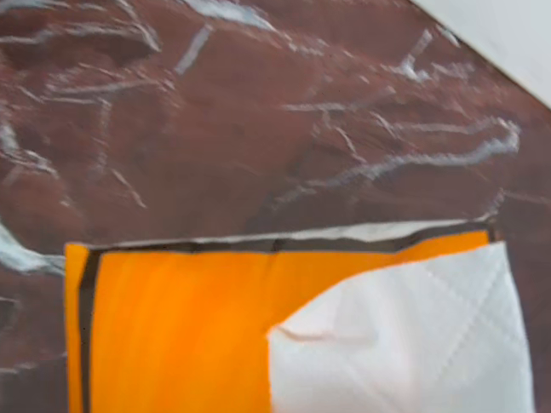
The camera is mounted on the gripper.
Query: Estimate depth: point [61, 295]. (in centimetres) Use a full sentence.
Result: The estimated depth of point [61, 295] from the camera is 18.6 centimetres.
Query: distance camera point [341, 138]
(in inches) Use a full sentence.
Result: The range from the camera to point [341, 138] is 8.0 inches.
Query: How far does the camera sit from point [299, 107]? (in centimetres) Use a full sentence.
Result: Measured from the camera, point [299, 107] is 20.7 centimetres away.
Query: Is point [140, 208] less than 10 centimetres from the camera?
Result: no
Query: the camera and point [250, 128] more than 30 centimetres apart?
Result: no
